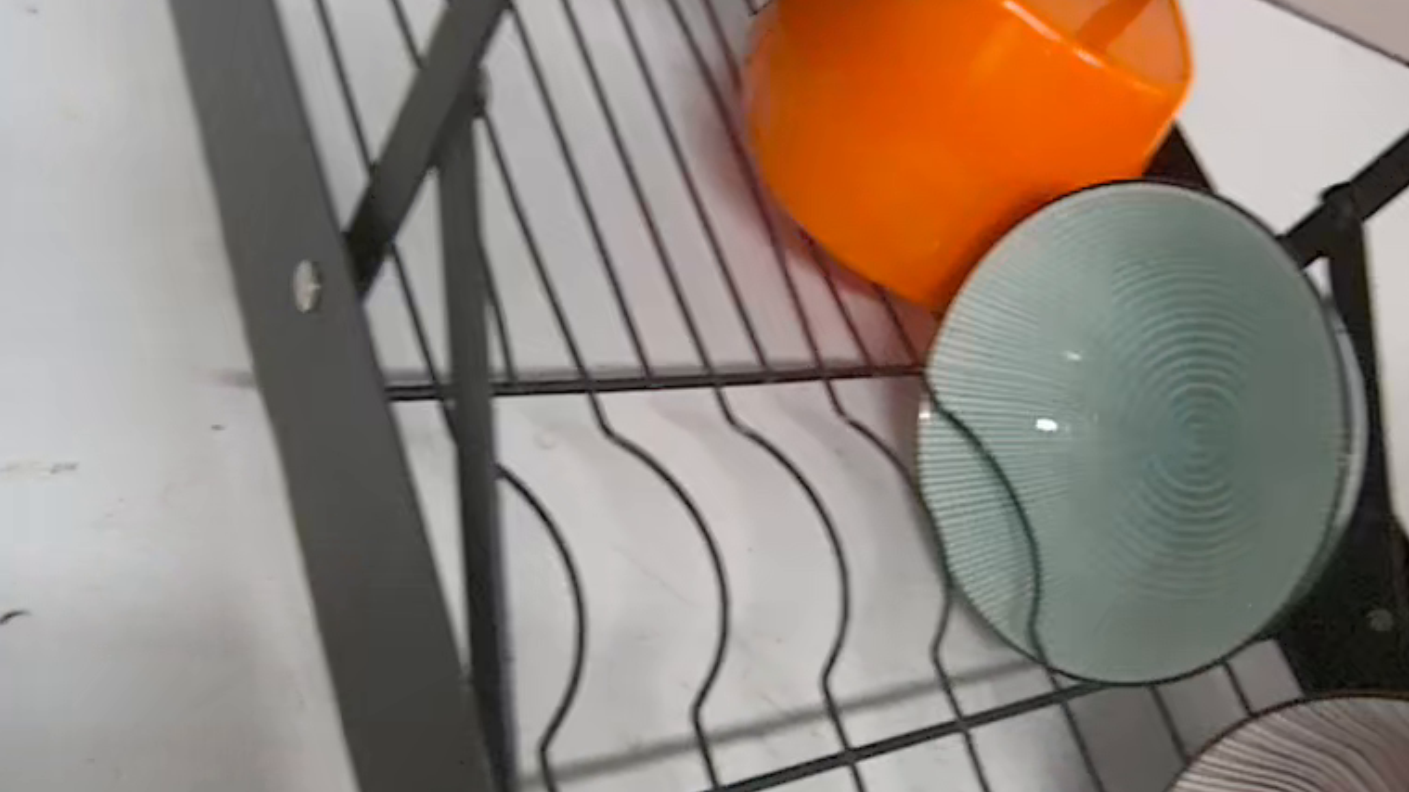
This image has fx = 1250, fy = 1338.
Suppose the left side of the image were blacked out. Would the orange bowl @ (968, 76) be hidden?
No
To centre the pale mint bowl @ (1140, 370) in the next shot, should the wrist yaw right or left?
Right
